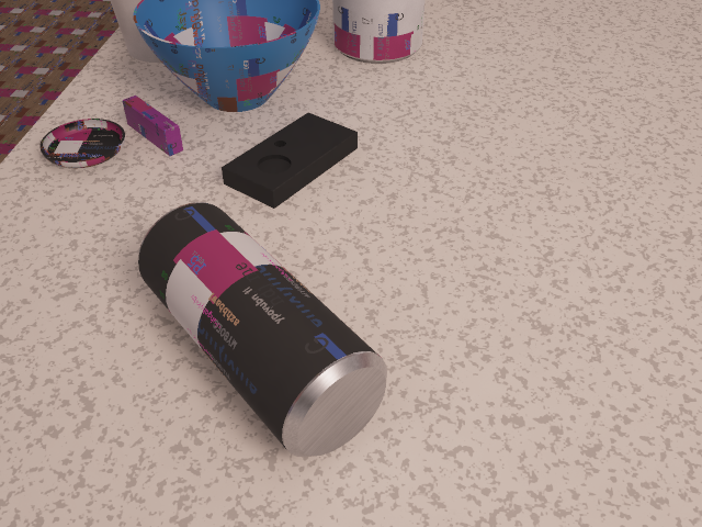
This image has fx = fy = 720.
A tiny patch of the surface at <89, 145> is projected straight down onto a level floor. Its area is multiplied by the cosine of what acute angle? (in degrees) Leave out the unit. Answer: 0
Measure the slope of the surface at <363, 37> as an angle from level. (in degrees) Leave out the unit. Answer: 90
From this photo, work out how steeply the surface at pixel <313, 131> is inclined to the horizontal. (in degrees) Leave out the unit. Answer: 0
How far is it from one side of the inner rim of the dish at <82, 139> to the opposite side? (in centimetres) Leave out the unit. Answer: 5.1
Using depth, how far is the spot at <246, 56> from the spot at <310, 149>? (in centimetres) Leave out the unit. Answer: 7.1
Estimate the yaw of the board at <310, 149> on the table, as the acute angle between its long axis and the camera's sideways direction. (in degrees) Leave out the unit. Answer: 53
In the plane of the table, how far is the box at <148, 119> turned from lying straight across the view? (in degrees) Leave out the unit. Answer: 48
